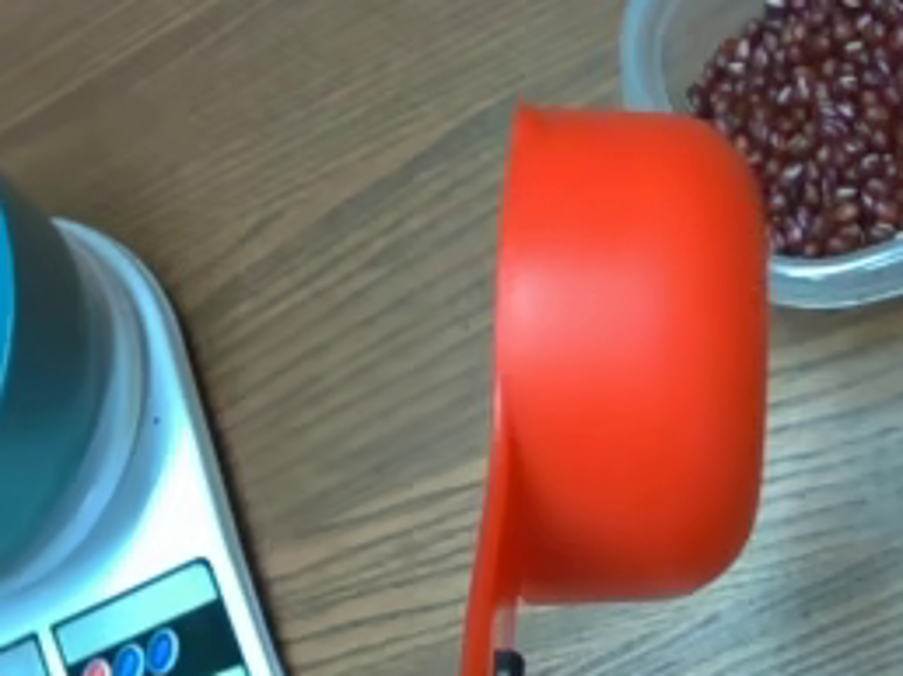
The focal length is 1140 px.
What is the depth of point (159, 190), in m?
0.442
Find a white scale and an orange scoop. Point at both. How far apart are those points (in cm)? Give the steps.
White scale: pixel (85, 674), depth ≈ 39.3 cm
Orange scoop: pixel (631, 257), depth ≈ 10.9 cm
Gap across the image ≈ 18.1 cm
Depth gap = 39.3 - 10.9 = 28.4 cm
Straight-line distance = sqrt(gap across the image^2 + depth gap^2) = sqrt(18.1^2 + 28.4^2) = 33.7 cm
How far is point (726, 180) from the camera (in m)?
0.115
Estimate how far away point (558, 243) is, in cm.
10.9
